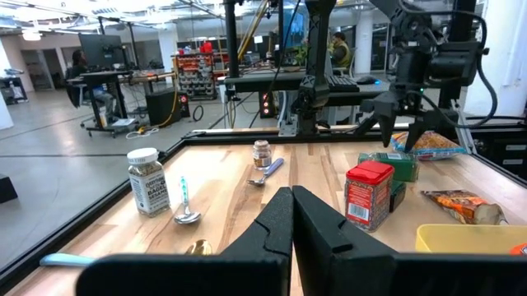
> What advance is still needed to bring the fingertips level with the small spice jar seen at <145, 169>?
291 millimetres
> You're trying to reach the small spice jar seen at <145, 169>. Move left or right?
left
> Is the metal spoon seen at <258, 183> less than 200 millimetres away from the gripper tips or not? True or false?
false
